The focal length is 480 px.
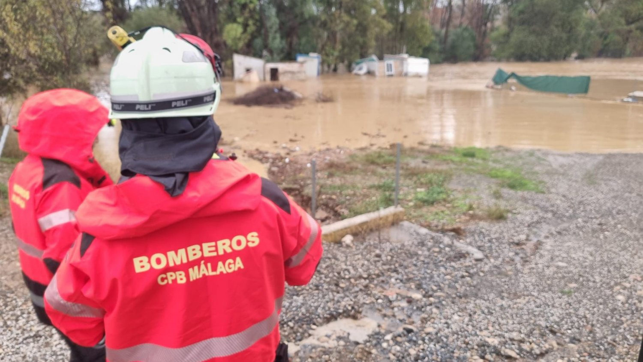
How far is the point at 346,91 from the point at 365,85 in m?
4.35

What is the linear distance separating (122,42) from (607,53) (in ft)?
214

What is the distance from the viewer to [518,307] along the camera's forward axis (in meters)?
3.87

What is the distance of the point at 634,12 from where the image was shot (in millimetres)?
52969

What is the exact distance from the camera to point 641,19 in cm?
5316

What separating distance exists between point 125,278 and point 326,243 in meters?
3.82

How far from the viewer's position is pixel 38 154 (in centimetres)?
241

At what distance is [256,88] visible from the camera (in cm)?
2495

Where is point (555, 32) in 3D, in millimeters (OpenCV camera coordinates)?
(24824, -15723, 51125)

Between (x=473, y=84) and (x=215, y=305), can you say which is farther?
(x=473, y=84)

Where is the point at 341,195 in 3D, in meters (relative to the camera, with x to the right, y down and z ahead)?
(0.31, 0.22, 7.42)

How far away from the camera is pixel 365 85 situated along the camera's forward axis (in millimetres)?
32281

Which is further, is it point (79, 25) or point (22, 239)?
point (79, 25)

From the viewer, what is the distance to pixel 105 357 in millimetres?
2033

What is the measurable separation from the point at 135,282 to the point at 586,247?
5001 mm

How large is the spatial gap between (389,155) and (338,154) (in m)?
1.20

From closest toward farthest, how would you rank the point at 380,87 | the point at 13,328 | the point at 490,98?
the point at 13,328 < the point at 490,98 < the point at 380,87

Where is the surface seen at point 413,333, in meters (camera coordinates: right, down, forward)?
(0.67, 1.12, 3.54)

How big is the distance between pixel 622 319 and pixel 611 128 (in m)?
13.7

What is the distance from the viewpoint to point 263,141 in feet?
44.9

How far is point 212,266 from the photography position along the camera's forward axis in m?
1.53

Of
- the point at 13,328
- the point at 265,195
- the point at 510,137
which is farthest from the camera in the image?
the point at 510,137

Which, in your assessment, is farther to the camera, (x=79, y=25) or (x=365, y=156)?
(x=365, y=156)
